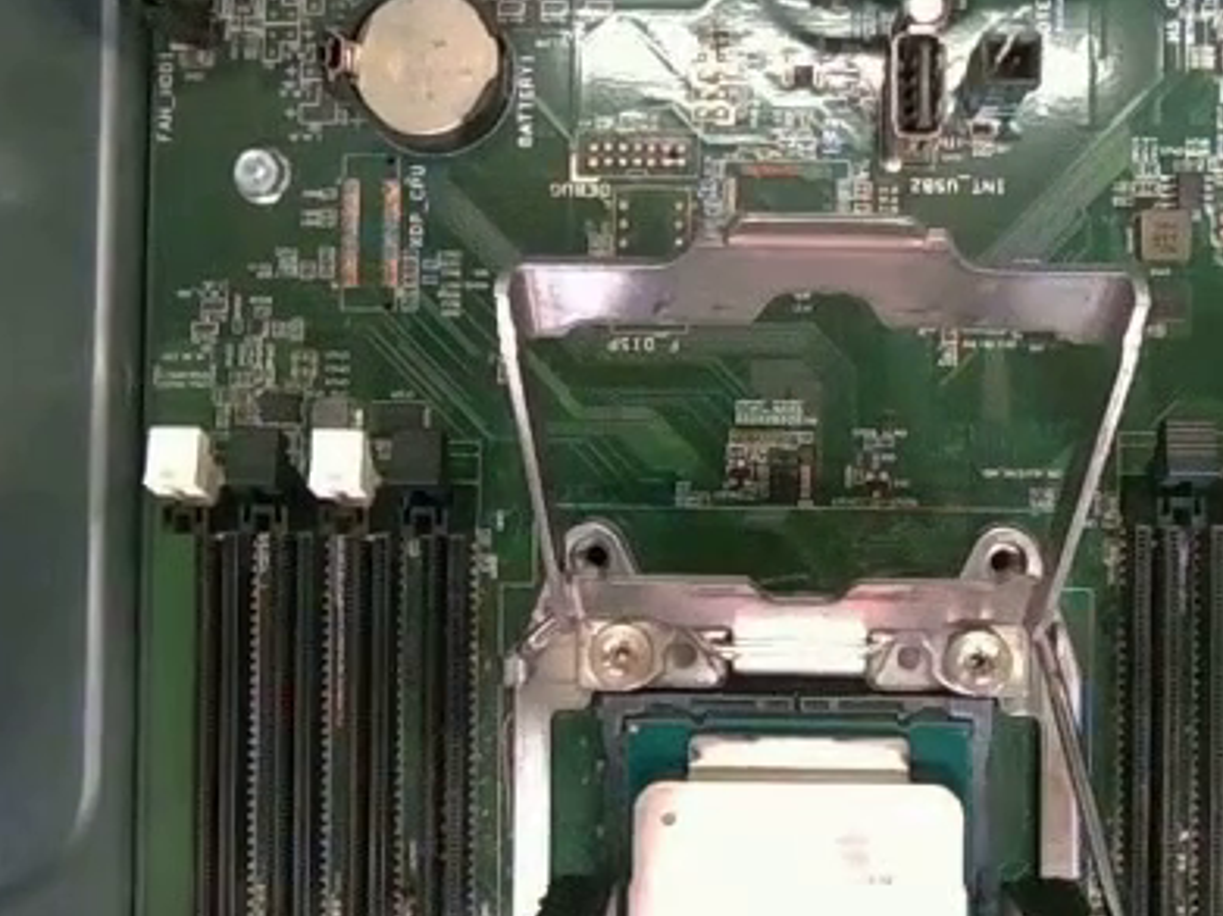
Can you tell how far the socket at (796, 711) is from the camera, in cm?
Approximately 16.3 cm.
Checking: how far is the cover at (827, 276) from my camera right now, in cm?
The camera is 16.6 cm from the cover at (827, 276).
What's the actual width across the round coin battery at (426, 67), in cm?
roughly 2.3 cm
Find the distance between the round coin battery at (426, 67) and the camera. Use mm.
Somewhere near 164 mm.
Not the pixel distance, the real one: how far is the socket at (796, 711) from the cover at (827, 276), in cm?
I'd say 5.8 cm.
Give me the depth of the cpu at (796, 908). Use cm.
The depth is 15.5 cm.
